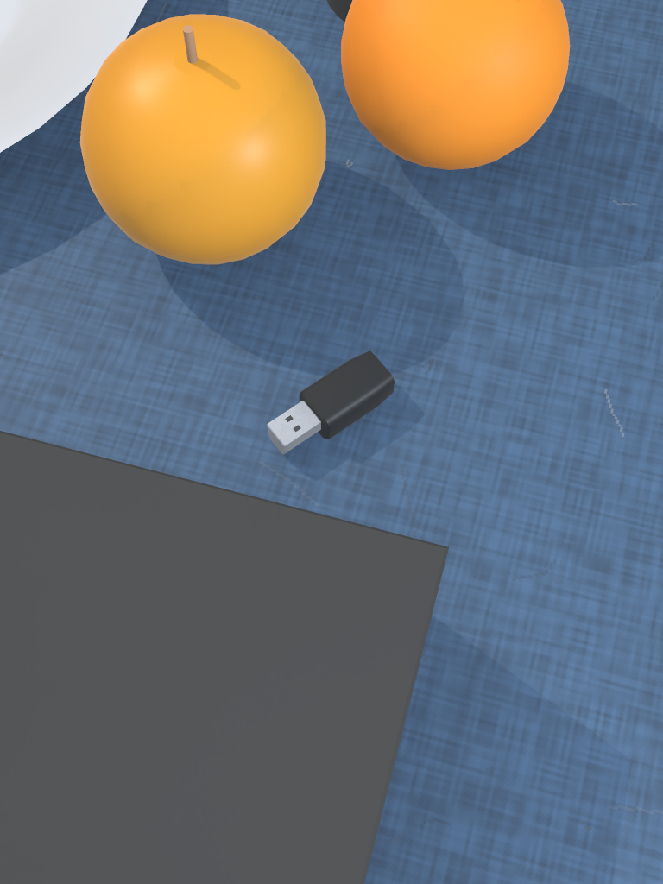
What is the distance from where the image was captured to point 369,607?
0.239m

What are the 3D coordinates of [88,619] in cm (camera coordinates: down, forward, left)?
(3.7, 23.8, 5.0)

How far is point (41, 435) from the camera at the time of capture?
311mm

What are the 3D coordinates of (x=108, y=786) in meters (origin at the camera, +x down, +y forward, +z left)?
(0.067, 0.224, 0.043)

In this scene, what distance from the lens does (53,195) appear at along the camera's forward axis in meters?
0.346

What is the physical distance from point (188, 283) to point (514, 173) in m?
0.104

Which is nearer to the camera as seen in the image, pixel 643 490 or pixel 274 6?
pixel 643 490

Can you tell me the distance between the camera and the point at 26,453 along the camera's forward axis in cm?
25.5

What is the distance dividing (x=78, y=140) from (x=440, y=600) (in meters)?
0.181

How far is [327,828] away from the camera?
22.0cm

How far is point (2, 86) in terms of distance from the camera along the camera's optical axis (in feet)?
1.152

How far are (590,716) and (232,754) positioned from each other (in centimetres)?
9.7

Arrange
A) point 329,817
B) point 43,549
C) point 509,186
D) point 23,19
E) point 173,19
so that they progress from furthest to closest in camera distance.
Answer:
point 23,19 > point 509,186 > point 173,19 > point 43,549 > point 329,817

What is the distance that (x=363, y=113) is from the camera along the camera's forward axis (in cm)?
32.5

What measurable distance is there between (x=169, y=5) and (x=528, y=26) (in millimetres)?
134

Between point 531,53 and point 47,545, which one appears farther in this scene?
point 531,53

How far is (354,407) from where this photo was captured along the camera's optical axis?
30.3cm
